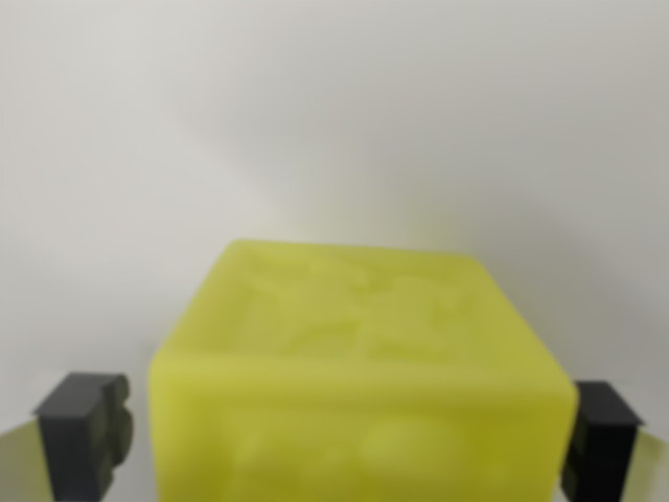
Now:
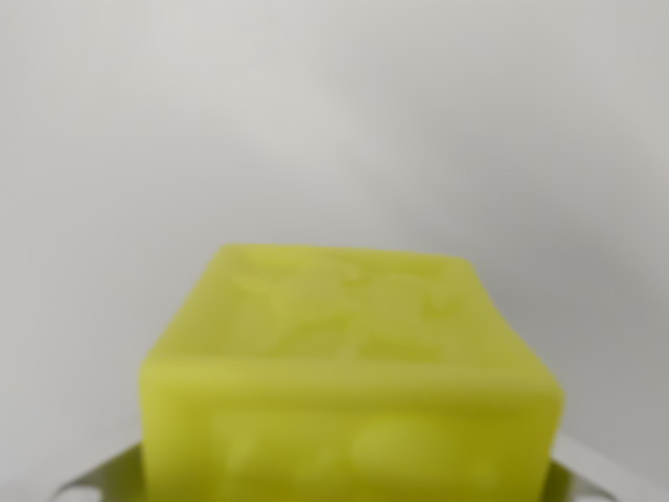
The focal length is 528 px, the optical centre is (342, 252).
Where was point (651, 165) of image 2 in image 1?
out of view
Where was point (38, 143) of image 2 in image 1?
out of view
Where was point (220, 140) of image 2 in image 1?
[42, 203]
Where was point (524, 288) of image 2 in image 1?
out of view
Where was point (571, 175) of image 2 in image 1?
out of view
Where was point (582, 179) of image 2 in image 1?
out of view
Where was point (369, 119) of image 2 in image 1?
[426, 149]
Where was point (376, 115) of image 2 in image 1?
[445, 138]
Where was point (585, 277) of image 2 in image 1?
out of view
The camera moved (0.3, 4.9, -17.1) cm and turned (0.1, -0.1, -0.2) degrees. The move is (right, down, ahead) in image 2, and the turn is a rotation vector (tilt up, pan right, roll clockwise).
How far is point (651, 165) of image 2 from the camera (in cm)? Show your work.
In image 1: out of view, so can't triangulate
Estimated depth ≈ 28.7 cm
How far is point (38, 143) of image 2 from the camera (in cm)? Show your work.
In image 1: out of view, so can't triangulate
Estimated depth ≈ 28.2 cm
